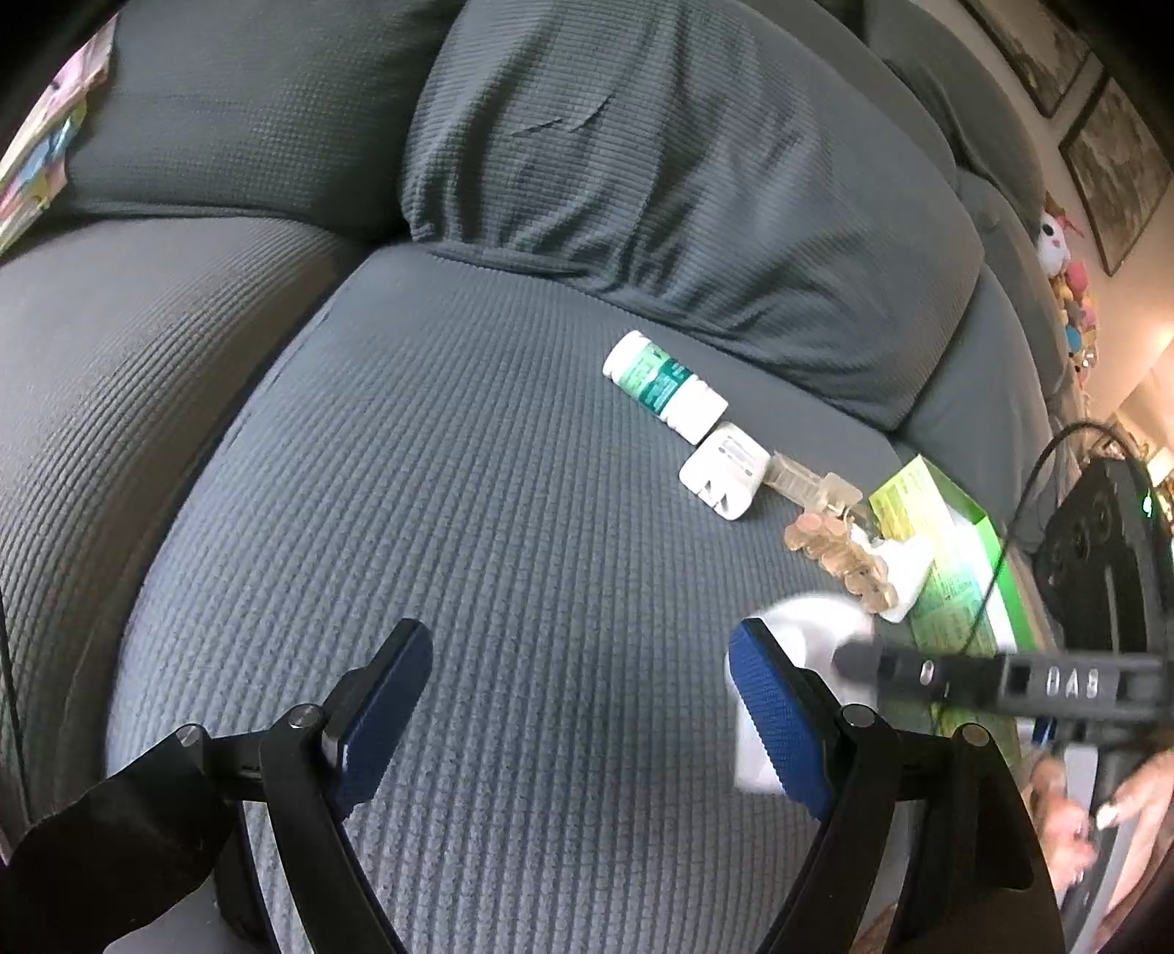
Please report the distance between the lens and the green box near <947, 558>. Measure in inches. 10.7 in.
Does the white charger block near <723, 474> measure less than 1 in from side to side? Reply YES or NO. NO.
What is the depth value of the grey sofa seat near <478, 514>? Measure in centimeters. 20.5 cm.
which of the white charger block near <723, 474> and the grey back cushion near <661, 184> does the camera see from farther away The grey back cushion.
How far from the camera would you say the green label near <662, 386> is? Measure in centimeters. 28.1 cm.
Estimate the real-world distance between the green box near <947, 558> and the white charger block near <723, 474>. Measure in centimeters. 21.5 cm.
